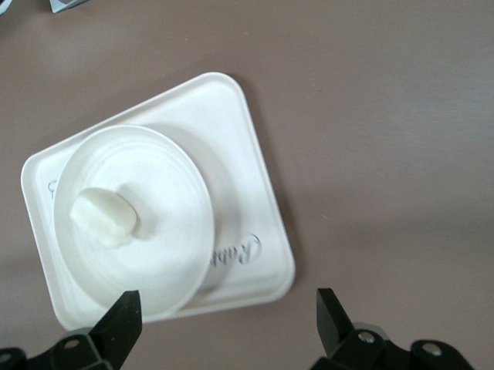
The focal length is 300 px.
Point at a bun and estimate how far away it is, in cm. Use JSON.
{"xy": [103, 216], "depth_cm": 28.3}
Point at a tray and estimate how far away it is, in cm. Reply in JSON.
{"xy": [242, 146], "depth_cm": 27.9}
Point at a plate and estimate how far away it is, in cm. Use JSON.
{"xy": [155, 255], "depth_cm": 31.6}
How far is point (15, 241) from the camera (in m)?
0.390
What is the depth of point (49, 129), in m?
0.361
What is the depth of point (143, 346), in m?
0.332
